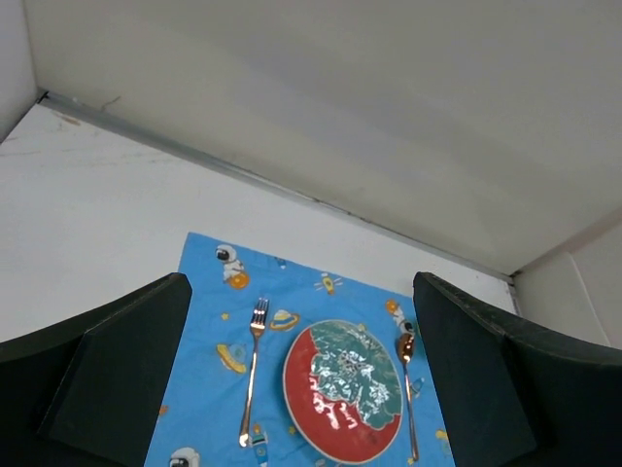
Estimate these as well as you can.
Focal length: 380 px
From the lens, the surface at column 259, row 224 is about 710 millimeters away.
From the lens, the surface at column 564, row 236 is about 911 millimeters away.
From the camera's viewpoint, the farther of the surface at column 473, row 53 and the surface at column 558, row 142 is the surface at column 558, row 142.
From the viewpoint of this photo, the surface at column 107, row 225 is 571 millimeters away.
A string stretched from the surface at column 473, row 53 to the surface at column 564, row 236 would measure 573 millimeters.
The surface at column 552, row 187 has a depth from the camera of 778 millimeters.
